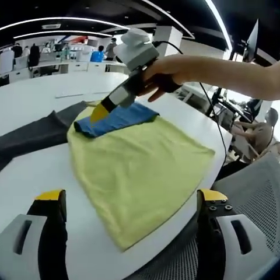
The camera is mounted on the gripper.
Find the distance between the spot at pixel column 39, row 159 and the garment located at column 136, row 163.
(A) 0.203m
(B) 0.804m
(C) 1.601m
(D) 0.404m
A
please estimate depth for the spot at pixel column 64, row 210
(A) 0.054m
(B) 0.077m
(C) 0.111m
B
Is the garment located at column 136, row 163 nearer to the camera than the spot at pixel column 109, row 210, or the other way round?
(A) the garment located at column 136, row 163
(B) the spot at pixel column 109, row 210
B
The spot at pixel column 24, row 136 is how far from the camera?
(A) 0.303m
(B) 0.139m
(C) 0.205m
C
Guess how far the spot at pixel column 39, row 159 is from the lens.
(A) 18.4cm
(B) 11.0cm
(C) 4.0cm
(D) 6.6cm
A
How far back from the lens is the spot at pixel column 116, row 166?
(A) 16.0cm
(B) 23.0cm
B
